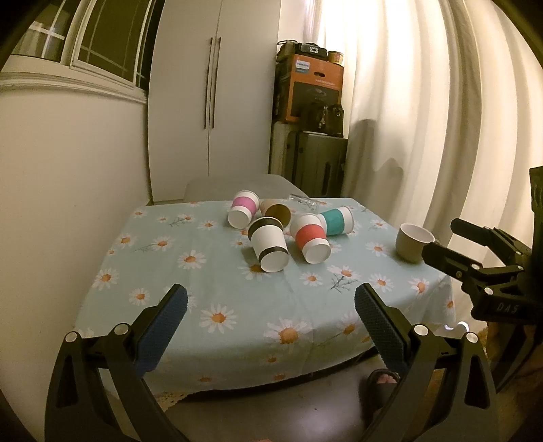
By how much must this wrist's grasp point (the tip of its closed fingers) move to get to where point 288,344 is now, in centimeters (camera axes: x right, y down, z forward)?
(2.2, 12.7, 13.1)

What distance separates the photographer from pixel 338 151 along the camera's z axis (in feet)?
4.199

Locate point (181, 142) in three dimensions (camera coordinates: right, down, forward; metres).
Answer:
(-0.710, -0.662, 1.425)

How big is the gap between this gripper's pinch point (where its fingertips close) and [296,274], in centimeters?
25.7

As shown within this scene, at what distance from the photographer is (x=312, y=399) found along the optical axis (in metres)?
0.468

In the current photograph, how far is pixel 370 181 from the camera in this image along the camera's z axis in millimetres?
1137

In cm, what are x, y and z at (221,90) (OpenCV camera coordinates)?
(-39.3, -104.7, 132.4)

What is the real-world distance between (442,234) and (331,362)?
0.805 meters

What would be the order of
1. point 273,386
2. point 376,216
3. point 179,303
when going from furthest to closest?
point 376,216, point 273,386, point 179,303

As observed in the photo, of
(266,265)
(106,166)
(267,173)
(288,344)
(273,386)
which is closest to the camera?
(288,344)

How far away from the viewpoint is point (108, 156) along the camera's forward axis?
30.62 inches

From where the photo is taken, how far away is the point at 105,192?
2.581 feet

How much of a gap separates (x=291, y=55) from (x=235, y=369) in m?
1.666

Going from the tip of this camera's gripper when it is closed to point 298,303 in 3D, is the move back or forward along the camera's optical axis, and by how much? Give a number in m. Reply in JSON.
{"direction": "forward", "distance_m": 0.185}

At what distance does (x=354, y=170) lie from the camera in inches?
48.82

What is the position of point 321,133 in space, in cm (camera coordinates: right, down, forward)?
(30.8, -60.0, 122.0)

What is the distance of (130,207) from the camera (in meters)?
1.141

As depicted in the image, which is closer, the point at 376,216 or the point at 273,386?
the point at 273,386

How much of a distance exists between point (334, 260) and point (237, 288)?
0.210 meters

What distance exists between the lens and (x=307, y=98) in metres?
1.266

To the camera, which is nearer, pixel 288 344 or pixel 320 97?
pixel 288 344

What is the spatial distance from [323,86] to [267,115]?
0.513 metres

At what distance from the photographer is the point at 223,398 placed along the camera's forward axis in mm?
453

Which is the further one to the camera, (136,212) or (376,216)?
(376,216)

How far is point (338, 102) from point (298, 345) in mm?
1590

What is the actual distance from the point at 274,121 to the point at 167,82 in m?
0.935

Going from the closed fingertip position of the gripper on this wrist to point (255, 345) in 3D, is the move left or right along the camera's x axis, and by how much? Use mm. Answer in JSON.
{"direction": "left", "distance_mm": 23}
